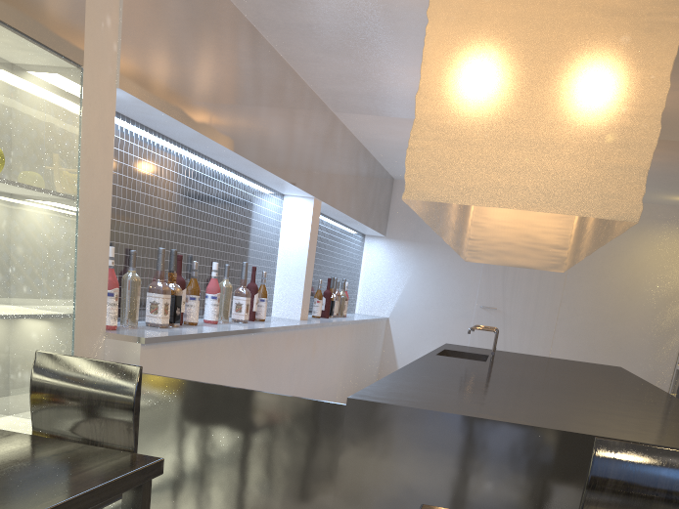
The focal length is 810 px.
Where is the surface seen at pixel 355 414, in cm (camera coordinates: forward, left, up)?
(156, -3, -30)

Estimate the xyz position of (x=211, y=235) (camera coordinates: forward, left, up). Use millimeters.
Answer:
(2707, 405, 51)

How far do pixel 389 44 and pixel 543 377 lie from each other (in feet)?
3.53

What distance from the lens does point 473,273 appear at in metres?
5.21

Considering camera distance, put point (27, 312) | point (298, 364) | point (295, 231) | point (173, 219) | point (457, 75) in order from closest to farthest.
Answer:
point (27, 312), point (457, 75), point (173, 219), point (298, 364), point (295, 231)

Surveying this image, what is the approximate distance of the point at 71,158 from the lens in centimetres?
159

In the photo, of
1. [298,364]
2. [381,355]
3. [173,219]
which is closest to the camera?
[173,219]

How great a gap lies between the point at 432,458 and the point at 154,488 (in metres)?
0.59

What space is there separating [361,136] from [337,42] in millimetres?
1428

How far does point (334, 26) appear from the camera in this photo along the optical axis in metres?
2.47

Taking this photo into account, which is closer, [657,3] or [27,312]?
[27,312]

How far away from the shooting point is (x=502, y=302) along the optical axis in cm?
517

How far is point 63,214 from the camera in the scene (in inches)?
61.5

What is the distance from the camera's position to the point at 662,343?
4.97 meters

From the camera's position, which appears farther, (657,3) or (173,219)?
(173,219)

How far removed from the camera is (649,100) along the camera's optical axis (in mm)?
1616

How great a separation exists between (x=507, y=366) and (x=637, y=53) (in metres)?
1.51

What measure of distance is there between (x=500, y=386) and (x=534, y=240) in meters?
1.79

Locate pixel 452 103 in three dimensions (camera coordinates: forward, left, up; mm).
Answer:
(1681, -206, 258)

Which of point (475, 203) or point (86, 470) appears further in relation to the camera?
point (475, 203)

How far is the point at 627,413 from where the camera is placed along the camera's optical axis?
191cm

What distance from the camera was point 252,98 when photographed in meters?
2.59

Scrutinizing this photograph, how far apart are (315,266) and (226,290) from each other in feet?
5.07
